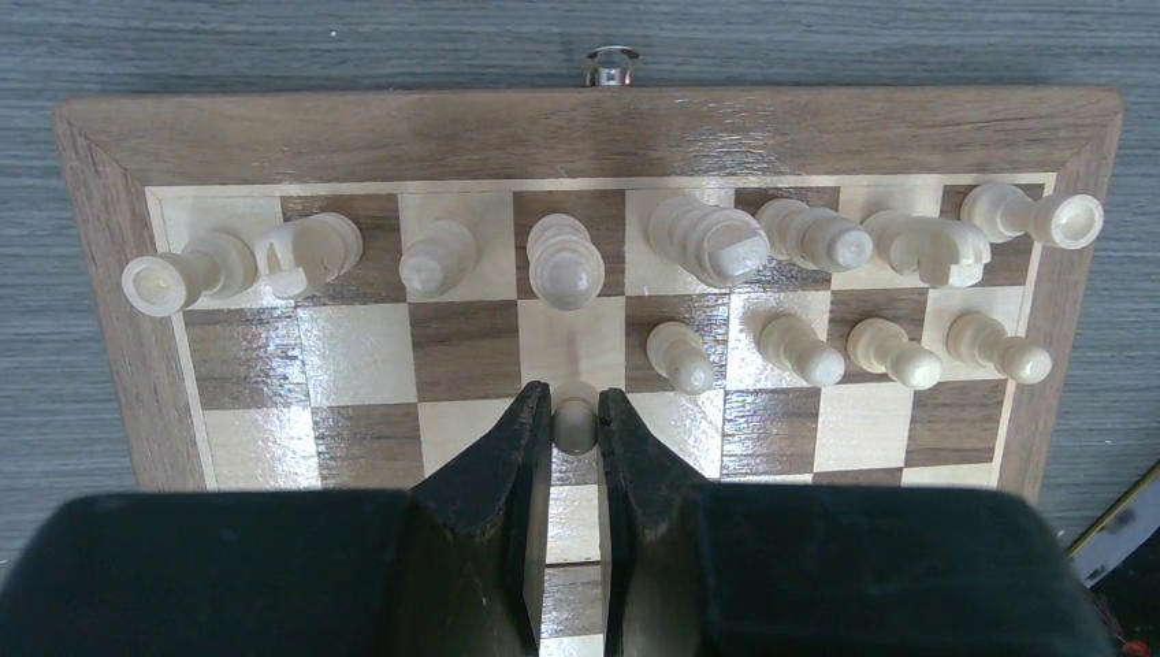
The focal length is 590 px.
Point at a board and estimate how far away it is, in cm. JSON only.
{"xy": [331, 390], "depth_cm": 17.0}
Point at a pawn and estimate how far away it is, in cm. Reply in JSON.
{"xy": [880, 349], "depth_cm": 16.7}
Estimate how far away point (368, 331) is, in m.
0.167
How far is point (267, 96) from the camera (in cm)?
14.8
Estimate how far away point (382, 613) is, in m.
0.035
